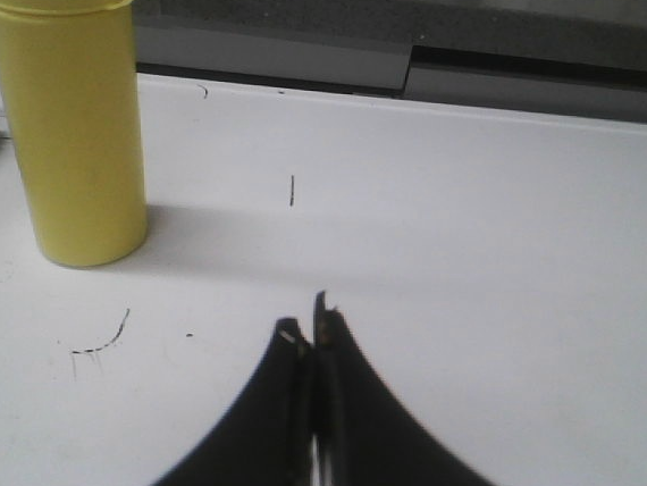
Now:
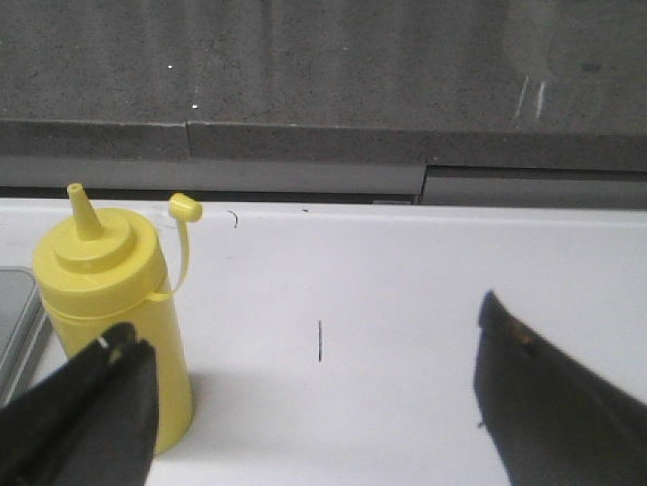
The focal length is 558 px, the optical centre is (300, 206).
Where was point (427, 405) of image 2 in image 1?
[407, 248]
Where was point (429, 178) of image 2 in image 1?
[412, 69]
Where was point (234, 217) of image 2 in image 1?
[204, 90]
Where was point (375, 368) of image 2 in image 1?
[351, 215]
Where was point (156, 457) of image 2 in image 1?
[99, 269]
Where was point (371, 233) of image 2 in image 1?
[351, 114]
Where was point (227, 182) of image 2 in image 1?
[199, 55]
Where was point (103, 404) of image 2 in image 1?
on the gripper
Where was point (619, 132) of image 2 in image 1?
[609, 20]
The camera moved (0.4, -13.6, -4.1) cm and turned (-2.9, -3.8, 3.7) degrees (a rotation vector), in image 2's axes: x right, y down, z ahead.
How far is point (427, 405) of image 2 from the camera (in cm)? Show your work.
Same point in image 1: (407, 248)
Lens distortion: small
With the camera's turn undone = (407, 248) rotated by (2.9, 3.8, -3.7) degrees = (447, 212)
Parallax in y = 212 - 405 = -193 px
Pixels from centre = 212 - 206 = 6 px
Depth = (focal length · move down - pixels from centre · move ahead) / parallax = (558 · (-13.6) - 6 · (-4.1)) / (-193) = (-7588.8 - (-24.6)) / (-193) = -7564.2 / (-193) = 39.2 cm
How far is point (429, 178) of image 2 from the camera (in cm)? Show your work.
Same point in image 1: (412, 69)
Lens distortion: small
With the camera's turn undone = (412, 69) rotated by (2.9, 3.8, -3.7) degrees = (443, 28)
Parallax in y = 28 - 178 = -150 px
Pixels from centre = 28 - 206 = -178 px
Depth = (focal length · move down - pixels from centre · move ahead) / parallax = (558 · (-13.6) - (-178) · (-4.1)) / (-150) = (-7588.8 - 729.8) / (-150) = -8318.6 / (-150) = 55.5 cm
